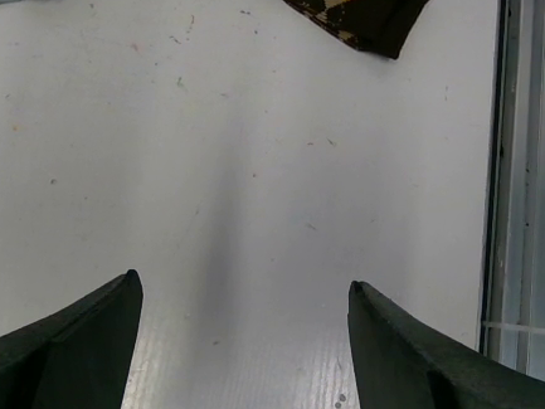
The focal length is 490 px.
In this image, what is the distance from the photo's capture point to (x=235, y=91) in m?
0.330

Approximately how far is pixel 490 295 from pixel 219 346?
0.583ft

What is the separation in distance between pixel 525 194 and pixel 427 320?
11.1 centimetres

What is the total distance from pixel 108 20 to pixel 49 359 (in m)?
0.296

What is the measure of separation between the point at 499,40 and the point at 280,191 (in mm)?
196

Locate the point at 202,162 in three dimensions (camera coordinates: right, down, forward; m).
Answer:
(-0.045, -0.026, 0.317)

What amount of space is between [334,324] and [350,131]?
0.416 ft

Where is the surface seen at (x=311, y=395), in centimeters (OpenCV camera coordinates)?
(2.4, 11.6, 29.3)

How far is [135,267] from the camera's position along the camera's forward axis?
0.299 m

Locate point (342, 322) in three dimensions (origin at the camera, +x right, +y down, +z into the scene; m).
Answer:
(0.044, 0.074, 0.305)

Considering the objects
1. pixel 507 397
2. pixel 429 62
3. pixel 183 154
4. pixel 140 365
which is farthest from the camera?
pixel 429 62

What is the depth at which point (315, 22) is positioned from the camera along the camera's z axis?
0.345 metres

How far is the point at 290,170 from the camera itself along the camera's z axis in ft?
1.057

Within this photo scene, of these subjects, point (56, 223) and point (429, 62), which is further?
point (429, 62)

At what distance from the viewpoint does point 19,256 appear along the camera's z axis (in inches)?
11.51

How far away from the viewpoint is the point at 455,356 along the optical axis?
3.47 inches

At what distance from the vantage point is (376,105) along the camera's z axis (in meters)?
0.339

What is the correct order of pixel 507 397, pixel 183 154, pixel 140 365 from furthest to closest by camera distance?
pixel 183 154
pixel 140 365
pixel 507 397

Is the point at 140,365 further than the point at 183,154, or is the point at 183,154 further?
the point at 183,154

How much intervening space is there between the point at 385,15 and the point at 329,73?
5.4 cm

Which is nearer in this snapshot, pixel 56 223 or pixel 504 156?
pixel 56 223

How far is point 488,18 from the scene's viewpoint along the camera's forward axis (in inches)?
14.28

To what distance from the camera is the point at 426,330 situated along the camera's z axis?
10.3cm
